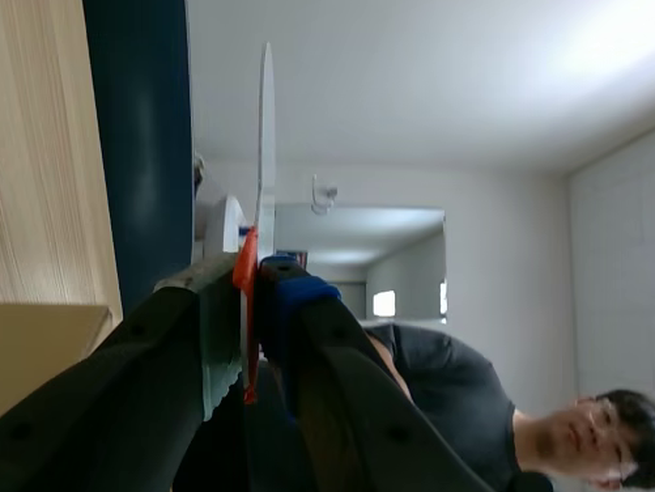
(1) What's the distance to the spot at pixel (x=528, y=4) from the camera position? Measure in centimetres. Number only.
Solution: 141.1
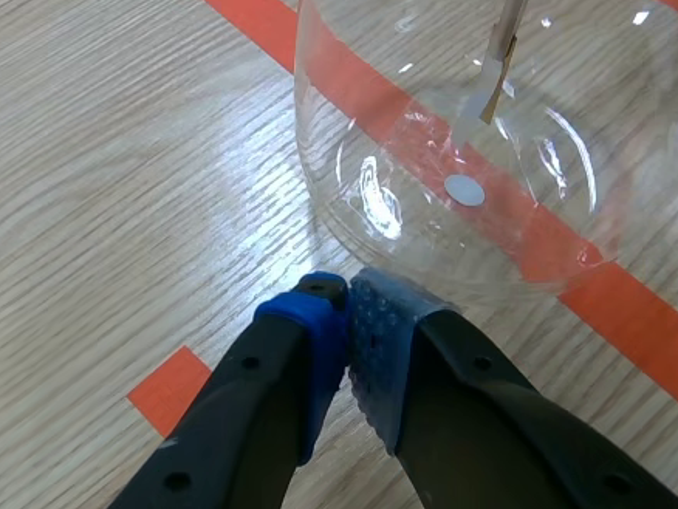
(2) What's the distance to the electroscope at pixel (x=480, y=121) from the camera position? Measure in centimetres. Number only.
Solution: 18.9
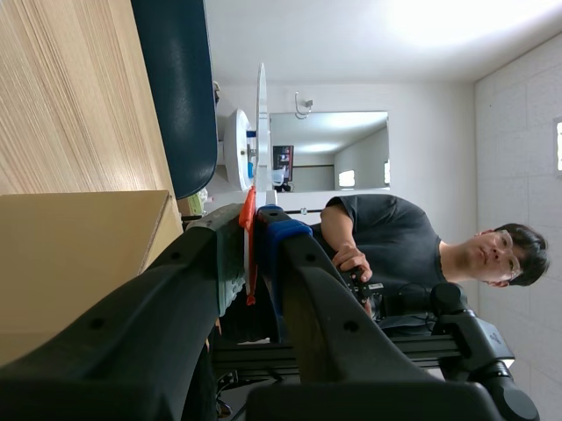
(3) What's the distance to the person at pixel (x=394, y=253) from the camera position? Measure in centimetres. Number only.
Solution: 107.9
